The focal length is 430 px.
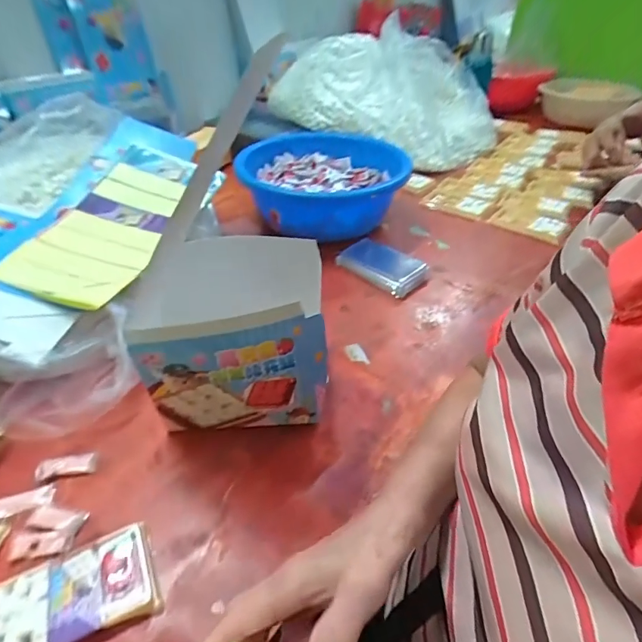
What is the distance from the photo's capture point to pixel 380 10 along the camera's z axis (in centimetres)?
141.3

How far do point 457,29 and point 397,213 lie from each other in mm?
1344

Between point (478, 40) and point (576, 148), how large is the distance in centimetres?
48.8

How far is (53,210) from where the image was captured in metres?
0.657

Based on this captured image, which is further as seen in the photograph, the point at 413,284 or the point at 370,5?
the point at 370,5

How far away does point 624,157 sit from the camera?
2.886 feet

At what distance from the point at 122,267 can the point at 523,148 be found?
1.119 metres

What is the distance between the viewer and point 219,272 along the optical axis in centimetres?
47.8

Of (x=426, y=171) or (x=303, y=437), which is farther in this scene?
(x=426, y=171)

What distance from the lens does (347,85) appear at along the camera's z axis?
1.071 m

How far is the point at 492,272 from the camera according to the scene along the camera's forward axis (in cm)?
70.6

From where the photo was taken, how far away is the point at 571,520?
209 millimetres

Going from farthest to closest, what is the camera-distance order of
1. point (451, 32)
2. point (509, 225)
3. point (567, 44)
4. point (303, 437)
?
point (451, 32)
point (567, 44)
point (509, 225)
point (303, 437)

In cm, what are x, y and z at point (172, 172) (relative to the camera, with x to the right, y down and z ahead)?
(-24.6, -24.6, 70.5)

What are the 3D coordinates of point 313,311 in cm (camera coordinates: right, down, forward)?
(-1.0, -1.2, 53.6)

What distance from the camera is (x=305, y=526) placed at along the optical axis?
1.281 ft

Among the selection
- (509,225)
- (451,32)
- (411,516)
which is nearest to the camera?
(411,516)

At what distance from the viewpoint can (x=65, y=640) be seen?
0.310m

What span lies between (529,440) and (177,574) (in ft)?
0.975

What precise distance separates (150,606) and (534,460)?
308 mm

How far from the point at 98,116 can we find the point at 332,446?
0.694 m

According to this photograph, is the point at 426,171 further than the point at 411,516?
Yes

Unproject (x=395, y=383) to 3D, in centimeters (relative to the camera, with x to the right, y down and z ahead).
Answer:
(9.2, 7.7, 52.4)
